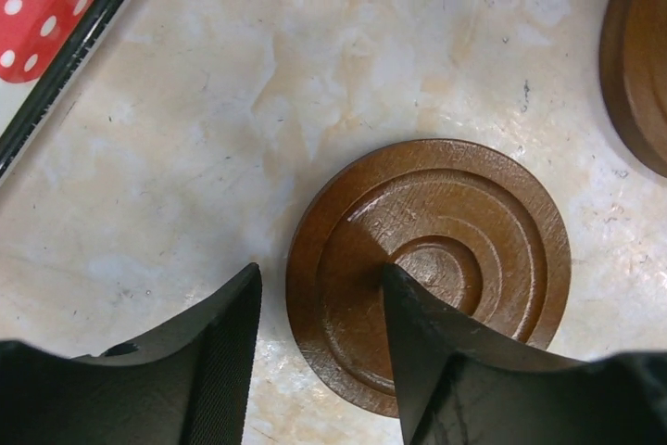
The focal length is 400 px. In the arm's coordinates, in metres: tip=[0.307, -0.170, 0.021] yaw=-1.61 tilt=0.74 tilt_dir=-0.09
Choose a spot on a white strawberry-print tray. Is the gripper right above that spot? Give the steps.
White strawberry-print tray: at (6, 46)
Where the gripper would land: (322, 274)
Gap right in the image: about -0.105 m
Gap up in the image: about 0.078 m
Image right, in the arm's axes = (cos(yaw), sin(yaw)) = (cos(-1.61), sin(-1.61)) = (-0.039, -0.999)
Image up, in the arm's axes = (-sin(yaw), cos(yaw)) = (0.999, -0.039)
Move = gap right * image right + gap up * image up = -0.105 * (-0.039, -0.999) + 0.078 * (0.999, -0.039) = (0.082, 0.102) m
Goal = tip + move = (0.307, -0.170) + (0.082, 0.102) = (0.389, -0.068) m
Length of the move = sqrt(0.082^2 + 0.102^2) = 0.131 m
Lined up (within 0.02 m)? 0.131 >= 0.02, so no
